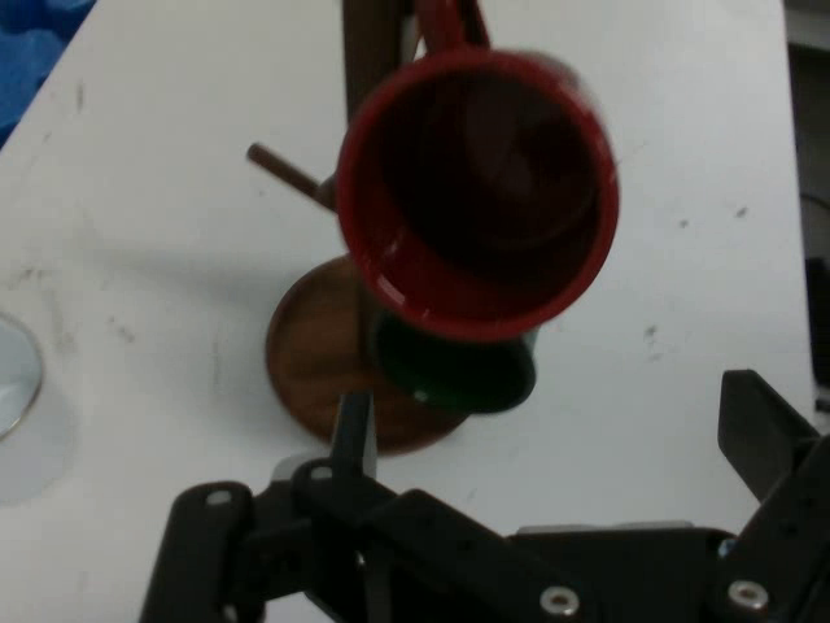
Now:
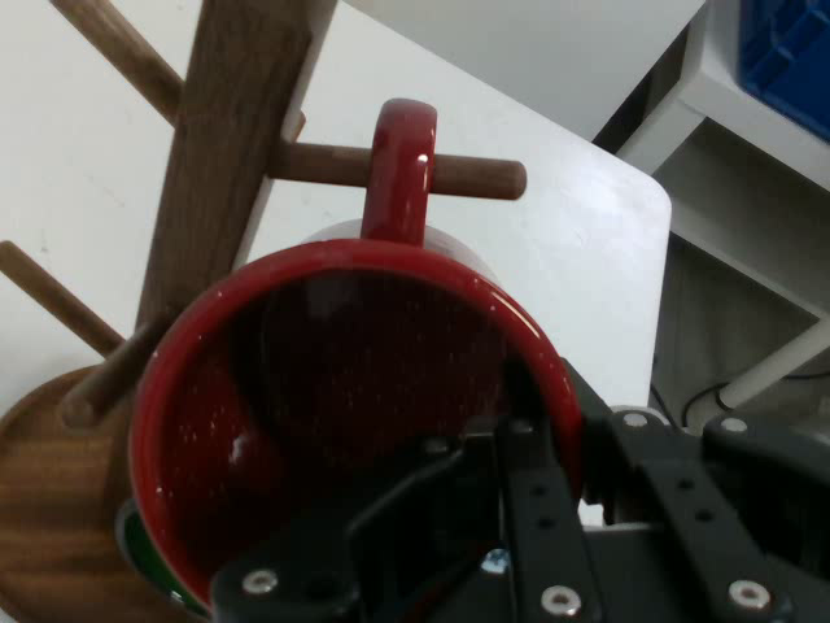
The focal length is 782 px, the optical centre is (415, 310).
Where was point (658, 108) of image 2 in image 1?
out of view
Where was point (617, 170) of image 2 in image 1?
out of view
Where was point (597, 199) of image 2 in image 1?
[705, 20]
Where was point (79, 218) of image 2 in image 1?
hidden
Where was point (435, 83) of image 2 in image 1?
out of view
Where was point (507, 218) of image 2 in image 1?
[623, 63]
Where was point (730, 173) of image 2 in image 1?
out of view
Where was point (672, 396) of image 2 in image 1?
out of view
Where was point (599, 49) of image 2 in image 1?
out of view
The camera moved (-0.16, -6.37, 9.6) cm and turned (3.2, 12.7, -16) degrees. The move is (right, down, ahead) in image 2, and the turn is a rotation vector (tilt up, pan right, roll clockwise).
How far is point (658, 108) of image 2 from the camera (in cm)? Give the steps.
Same point in image 1: out of view, so can't triangulate
Depth ~ 113.3 cm
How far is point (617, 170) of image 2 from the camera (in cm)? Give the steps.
Same point in image 1: out of view, so can't triangulate
Depth ~ 69.9 cm
